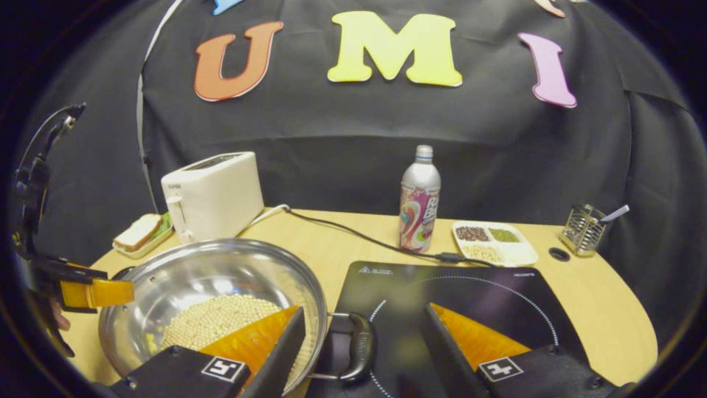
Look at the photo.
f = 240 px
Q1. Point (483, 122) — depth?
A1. 55.0 cm

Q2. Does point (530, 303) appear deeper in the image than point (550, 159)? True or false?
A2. false

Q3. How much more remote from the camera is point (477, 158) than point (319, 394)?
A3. 46.2 cm

